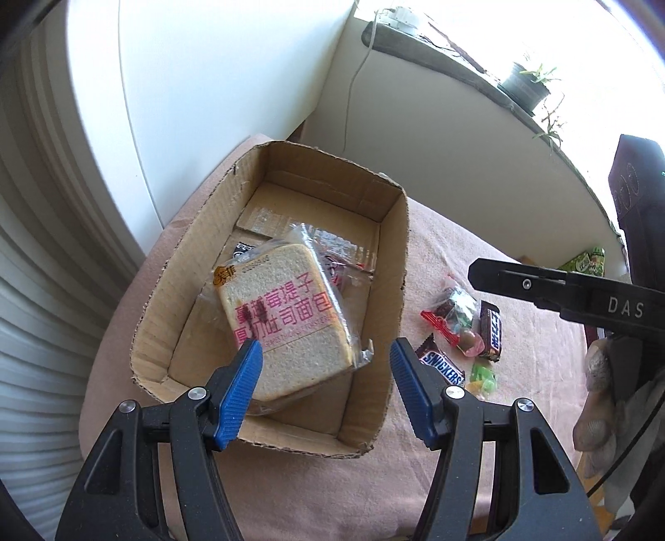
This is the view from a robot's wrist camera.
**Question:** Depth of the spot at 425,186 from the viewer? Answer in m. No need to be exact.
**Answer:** 0.72 metres

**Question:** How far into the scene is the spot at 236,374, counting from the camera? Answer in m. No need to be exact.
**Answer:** 0.09 metres

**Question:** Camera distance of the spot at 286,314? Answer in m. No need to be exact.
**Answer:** 0.16 metres

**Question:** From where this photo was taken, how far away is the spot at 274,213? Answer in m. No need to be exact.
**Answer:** 0.26 metres

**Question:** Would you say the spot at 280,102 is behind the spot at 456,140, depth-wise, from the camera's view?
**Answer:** no

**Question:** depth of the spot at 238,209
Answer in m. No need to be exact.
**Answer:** 0.24 metres

